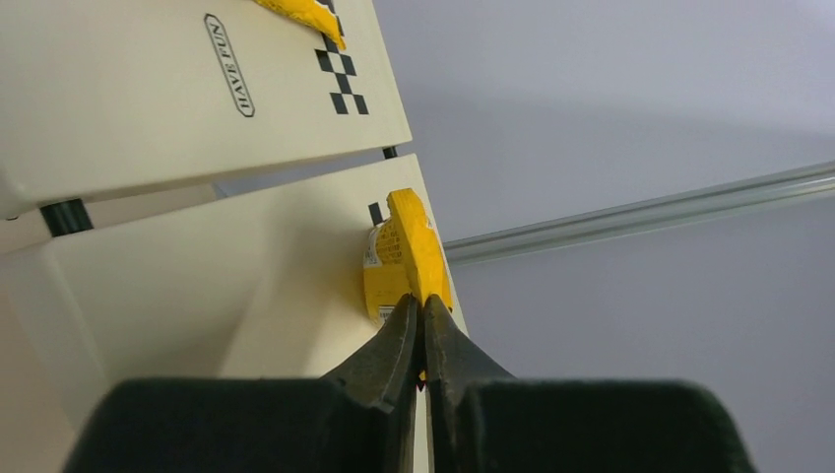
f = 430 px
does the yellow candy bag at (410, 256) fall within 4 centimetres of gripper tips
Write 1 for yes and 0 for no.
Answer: 1
